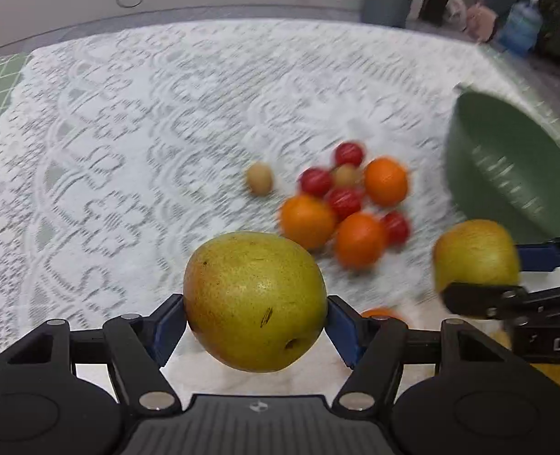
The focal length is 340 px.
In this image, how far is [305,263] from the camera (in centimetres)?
13.6

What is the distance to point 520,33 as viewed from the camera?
1673 mm

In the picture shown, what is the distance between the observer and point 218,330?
0.121 metres

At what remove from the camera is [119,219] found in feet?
0.880

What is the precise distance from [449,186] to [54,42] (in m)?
1.717

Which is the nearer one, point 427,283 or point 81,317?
point 81,317

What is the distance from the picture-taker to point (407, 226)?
0.901 feet

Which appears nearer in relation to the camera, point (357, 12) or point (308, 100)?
point (308, 100)

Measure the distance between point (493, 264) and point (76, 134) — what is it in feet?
1.305

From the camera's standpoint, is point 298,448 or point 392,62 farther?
point 392,62

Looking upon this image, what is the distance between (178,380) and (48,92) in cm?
40.4

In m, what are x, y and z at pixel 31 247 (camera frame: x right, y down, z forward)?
(-0.217, 0.019, 0.241)

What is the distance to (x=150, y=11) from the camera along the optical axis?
4.387 feet

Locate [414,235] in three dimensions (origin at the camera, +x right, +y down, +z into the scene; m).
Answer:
(0.126, 0.008, 0.300)

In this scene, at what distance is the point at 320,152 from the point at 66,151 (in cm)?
26.9

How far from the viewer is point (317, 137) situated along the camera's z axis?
1.155 ft

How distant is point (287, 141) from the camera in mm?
343

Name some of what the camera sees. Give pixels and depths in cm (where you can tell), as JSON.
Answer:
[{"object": "yellow-green pear", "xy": [255, 301], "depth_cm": 12.0}, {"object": "white lace cloth", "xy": [128, 135]}]
